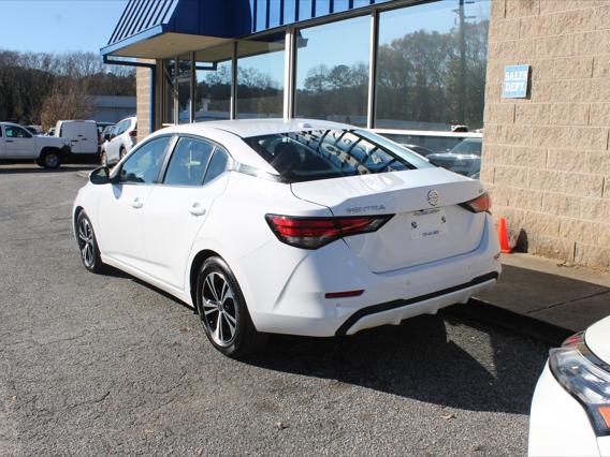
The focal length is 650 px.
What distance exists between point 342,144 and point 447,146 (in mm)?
3550

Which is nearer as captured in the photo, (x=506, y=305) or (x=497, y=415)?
(x=497, y=415)

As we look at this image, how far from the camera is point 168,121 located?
54.7ft

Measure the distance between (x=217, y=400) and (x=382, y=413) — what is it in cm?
98

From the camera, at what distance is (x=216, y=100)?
14.2m

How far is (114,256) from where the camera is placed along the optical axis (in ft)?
20.0

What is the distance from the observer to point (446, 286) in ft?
13.7

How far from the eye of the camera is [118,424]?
11.7 ft

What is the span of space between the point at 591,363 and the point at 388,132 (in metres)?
6.90

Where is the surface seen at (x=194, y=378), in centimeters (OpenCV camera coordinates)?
(-71, 96, 416)

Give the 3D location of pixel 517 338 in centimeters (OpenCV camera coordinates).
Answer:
(158, 82, 480)

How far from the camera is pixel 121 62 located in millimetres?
16242

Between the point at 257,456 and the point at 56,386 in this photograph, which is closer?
the point at 257,456

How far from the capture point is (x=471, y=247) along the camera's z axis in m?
4.35

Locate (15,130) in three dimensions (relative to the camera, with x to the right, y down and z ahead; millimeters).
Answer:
(-11906, -4043, 26654)

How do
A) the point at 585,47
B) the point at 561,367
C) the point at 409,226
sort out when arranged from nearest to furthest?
the point at 561,367, the point at 409,226, the point at 585,47

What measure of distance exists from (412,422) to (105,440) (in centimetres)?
164

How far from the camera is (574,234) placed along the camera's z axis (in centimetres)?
649

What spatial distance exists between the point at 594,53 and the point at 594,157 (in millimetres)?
992

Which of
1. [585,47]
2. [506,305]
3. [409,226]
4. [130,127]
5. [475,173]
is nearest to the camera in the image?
[409,226]

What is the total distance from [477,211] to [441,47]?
4.32 meters

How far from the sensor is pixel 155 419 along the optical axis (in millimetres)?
3606
